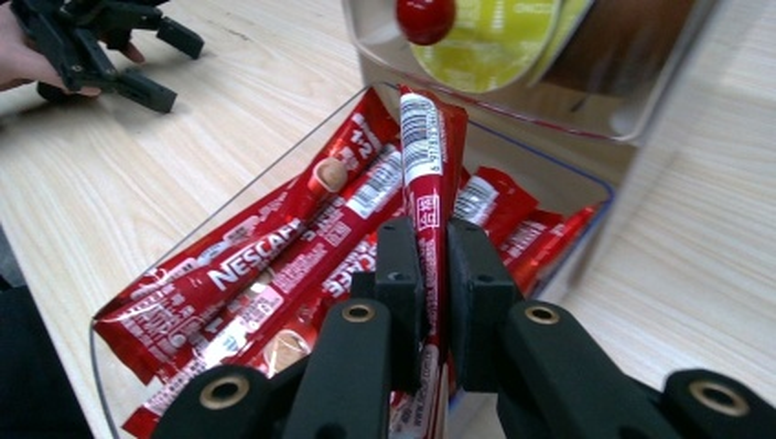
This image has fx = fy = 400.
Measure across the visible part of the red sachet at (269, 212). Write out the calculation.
Actual size ≈ 14.4 cm
Endpoints: (116, 353), (383, 108)
Size in the image = √((383 - 116)² + (353 - 108)²) = 362 px
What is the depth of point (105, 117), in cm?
35.6
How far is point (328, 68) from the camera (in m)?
0.368
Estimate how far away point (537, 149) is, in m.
0.145
